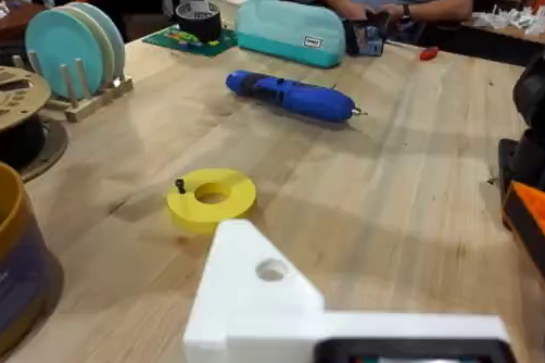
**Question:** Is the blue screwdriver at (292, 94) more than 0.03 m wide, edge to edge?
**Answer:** Yes.

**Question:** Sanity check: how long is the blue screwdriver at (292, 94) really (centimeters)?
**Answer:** close to 21.2 cm

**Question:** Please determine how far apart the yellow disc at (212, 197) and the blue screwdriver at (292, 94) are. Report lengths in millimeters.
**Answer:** Straight line: 223 mm.

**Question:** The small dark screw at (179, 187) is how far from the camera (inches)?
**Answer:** The small dark screw at (179, 187) sits about 15.8 in away.

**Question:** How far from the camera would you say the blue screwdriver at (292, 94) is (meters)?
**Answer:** Approximately 0.580 m.

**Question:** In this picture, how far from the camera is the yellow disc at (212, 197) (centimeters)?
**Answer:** About 42.5 cm from the camera.

